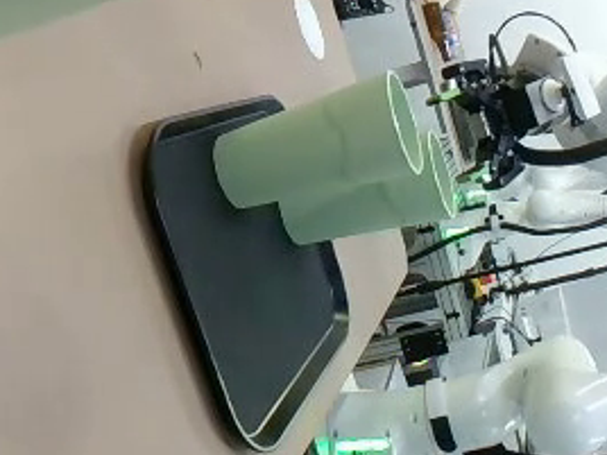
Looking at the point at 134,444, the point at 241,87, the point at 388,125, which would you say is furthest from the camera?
the point at 241,87

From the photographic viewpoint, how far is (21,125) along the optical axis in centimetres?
44.7

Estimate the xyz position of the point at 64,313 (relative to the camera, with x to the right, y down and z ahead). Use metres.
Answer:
(-0.134, 0.046, 0.444)

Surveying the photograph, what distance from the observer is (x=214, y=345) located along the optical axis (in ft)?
1.929

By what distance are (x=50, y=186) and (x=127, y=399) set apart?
13.4 cm

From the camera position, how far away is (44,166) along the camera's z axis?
45.8cm

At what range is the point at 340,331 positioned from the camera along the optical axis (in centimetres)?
84.1

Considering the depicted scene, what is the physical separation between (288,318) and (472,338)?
2327 millimetres

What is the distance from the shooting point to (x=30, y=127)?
45.4cm

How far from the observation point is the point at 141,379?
500 millimetres

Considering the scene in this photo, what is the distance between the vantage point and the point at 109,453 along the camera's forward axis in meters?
0.446

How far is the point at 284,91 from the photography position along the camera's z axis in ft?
2.921

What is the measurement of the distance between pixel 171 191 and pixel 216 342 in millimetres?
115

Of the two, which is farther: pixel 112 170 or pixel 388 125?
pixel 388 125

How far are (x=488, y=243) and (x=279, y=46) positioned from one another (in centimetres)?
217.3

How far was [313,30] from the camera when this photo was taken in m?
1.071

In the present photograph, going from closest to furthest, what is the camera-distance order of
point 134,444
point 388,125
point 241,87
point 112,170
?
point 134,444, point 112,170, point 388,125, point 241,87

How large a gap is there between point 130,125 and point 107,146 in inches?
1.55

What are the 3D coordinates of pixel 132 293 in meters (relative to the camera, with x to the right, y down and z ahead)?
(-0.109, 0.041, 0.514)

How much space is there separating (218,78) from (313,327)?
25.4cm

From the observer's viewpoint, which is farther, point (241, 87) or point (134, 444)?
point (241, 87)

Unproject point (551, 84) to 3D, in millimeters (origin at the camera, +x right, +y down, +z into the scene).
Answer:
(283, -168, 909)

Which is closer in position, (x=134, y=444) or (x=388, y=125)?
(x=134, y=444)
